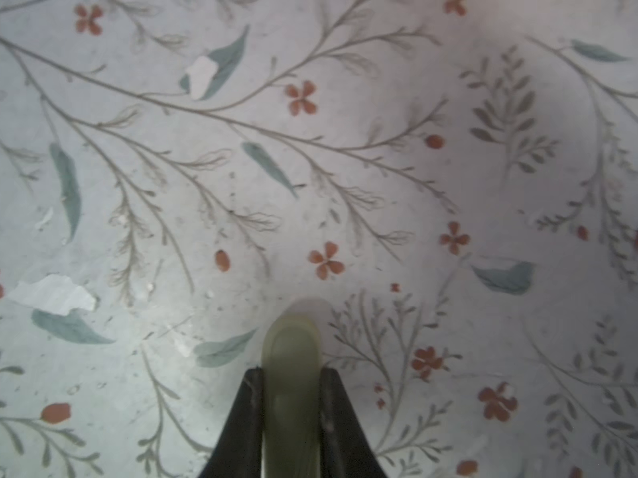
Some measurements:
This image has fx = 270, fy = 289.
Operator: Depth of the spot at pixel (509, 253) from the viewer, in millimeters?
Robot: 127
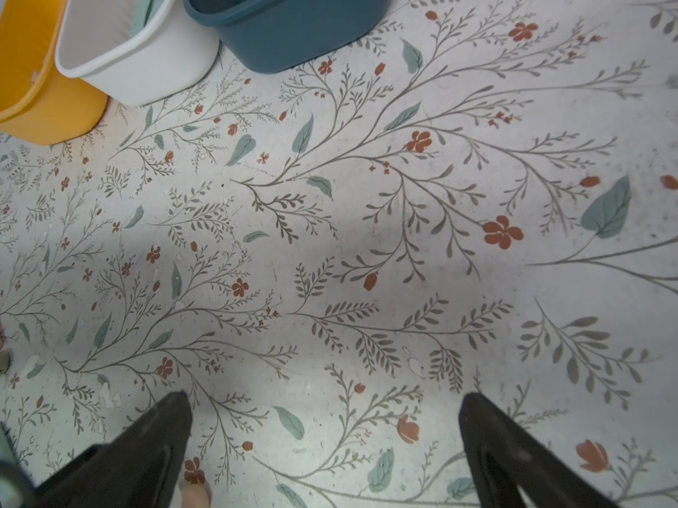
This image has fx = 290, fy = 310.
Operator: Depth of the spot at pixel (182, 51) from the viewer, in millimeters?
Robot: 252
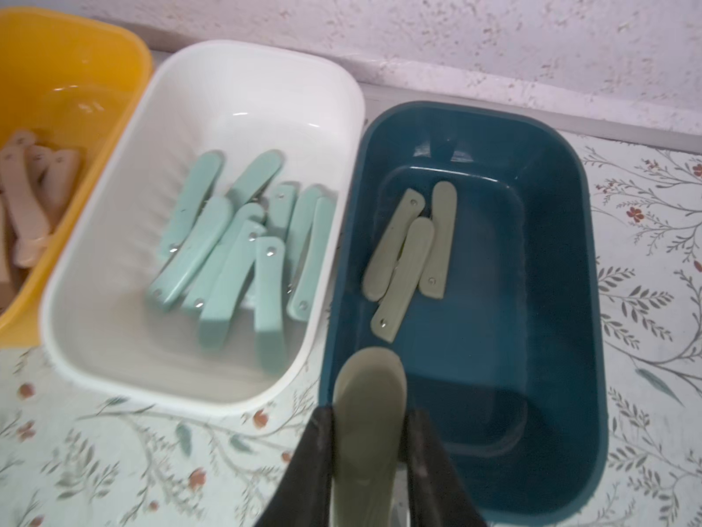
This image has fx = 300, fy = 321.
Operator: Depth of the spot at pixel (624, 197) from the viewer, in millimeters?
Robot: 270
